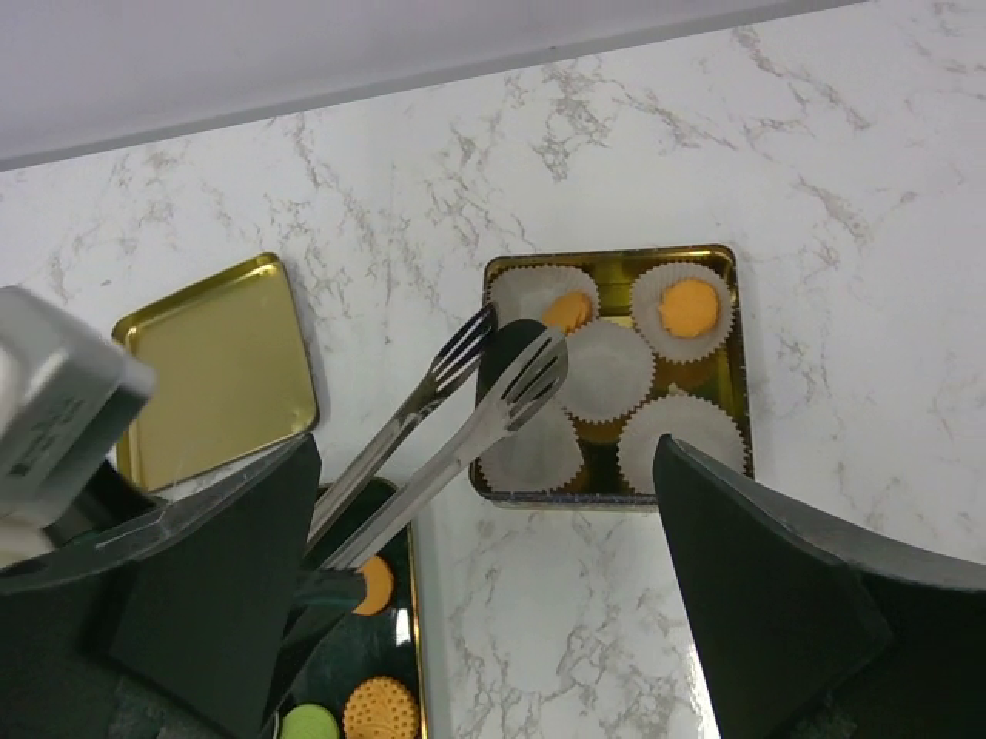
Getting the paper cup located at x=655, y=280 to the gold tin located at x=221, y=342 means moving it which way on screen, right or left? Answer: Left.
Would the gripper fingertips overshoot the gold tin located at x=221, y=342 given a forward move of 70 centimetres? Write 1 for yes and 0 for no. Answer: 1
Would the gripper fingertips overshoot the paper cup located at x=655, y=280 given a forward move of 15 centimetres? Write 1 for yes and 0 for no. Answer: 0
